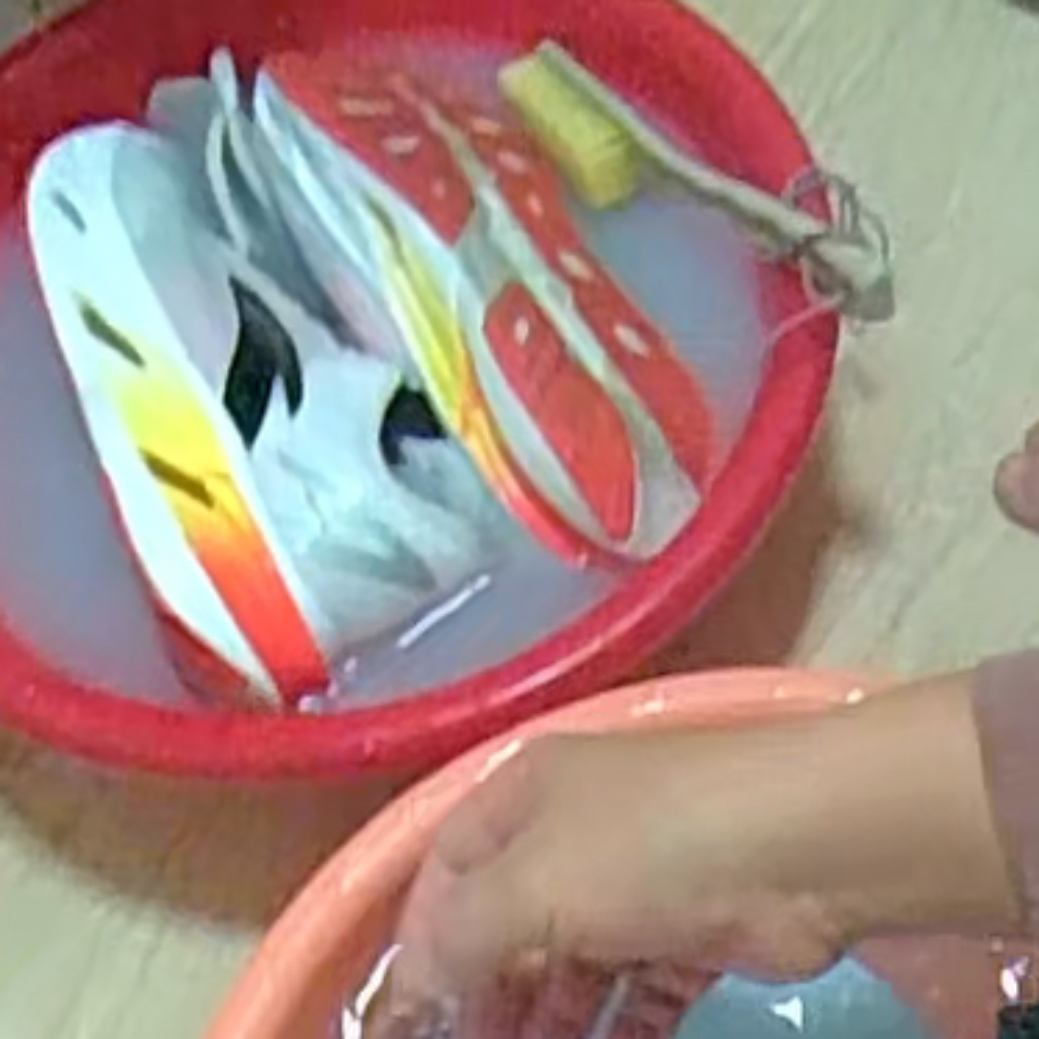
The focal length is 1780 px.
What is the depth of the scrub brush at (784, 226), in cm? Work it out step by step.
Edges: (499, 91), (895, 280)
Physical span parallel to the image plane ~ 16.4 cm
Span in pixels = sqrt((895 - 499)**2 + (280 - 91)**2) = 439 px
Distance from the camera = focal length * physical span / span in pixels = 1780 * 16.4 / 439 = 66.5 cm
